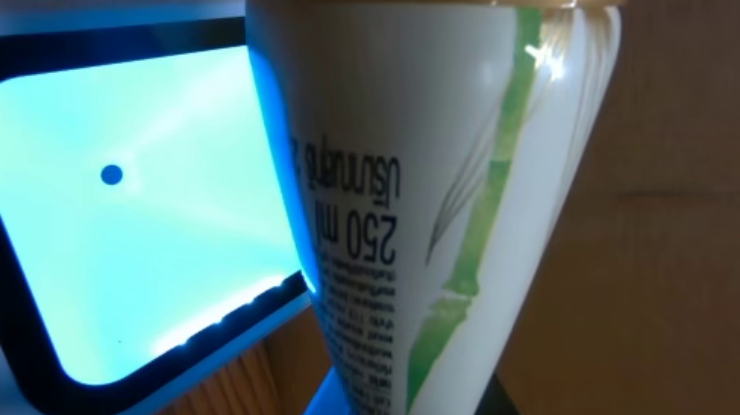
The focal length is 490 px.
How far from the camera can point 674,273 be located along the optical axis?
18.5cm

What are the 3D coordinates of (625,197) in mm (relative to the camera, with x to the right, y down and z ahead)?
(98, -4, 180)

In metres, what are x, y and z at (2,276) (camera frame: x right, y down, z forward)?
(-0.060, 0.011, 0.087)

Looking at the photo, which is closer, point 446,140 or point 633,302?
point 446,140

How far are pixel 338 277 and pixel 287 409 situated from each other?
24.5 centimetres

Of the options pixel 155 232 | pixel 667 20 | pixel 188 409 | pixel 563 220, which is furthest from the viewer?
pixel 188 409

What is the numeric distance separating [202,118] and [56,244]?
37mm

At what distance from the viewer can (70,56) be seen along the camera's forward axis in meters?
0.09

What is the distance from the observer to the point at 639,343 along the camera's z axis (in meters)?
0.20

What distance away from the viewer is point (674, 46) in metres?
0.16

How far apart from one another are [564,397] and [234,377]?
15.5 centimetres

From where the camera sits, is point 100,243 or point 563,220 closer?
point 100,243

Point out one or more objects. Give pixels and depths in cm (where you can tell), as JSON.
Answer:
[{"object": "tube", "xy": [431, 217], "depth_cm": 5.4}, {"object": "lit blue window", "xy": [128, 217]}]

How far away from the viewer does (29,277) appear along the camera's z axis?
0.09 meters

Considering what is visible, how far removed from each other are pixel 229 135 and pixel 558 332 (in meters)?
0.17

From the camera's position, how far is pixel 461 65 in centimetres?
4.8

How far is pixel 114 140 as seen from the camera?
0.323 feet

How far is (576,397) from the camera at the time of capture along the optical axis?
0.22 m
